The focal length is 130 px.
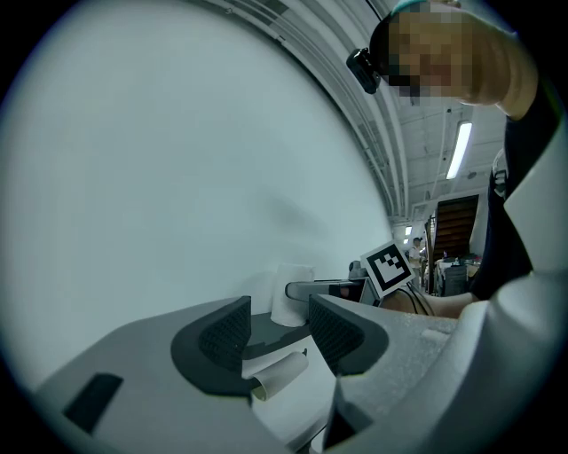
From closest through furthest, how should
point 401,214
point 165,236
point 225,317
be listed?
point 225,317 → point 165,236 → point 401,214

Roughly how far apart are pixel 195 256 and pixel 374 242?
1.350m

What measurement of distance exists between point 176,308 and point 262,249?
0.175 meters

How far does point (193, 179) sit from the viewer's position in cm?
18.4

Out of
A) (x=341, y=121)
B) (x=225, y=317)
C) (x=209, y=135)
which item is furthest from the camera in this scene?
(x=341, y=121)

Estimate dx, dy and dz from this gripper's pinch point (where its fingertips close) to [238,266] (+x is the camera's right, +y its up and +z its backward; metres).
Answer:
(-0.087, -0.016, -0.110)

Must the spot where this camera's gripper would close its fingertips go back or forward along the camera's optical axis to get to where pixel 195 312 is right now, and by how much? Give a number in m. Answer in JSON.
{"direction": "back", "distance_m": 0.046}

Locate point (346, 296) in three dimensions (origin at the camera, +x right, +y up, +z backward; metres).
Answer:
(0.089, -0.100, -0.167)

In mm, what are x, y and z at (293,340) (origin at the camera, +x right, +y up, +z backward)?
(13, -160, -155)

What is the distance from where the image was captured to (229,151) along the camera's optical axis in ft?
0.774

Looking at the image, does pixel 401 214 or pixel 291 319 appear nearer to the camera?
pixel 291 319

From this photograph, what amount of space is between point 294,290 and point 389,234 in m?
3.605

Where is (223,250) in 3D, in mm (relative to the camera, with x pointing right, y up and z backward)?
(-99, -39, -206)

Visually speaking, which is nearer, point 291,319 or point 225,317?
point 225,317

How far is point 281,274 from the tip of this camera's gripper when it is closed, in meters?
0.125

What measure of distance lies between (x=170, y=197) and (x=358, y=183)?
3.845 ft

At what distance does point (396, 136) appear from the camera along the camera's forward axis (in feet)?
3.666

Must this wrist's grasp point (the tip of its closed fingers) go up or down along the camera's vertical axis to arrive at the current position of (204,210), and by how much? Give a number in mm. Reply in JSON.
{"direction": "up", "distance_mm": 79}

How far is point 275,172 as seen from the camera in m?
0.320

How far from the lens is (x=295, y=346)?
0.904 feet

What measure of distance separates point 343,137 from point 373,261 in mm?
1238

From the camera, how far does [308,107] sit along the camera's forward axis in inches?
22.66

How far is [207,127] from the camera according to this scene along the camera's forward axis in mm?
204

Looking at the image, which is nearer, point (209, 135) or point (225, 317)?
point (225, 317)

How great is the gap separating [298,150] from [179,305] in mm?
498

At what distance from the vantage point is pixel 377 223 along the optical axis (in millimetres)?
1426

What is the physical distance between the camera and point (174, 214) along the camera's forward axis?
160 mm
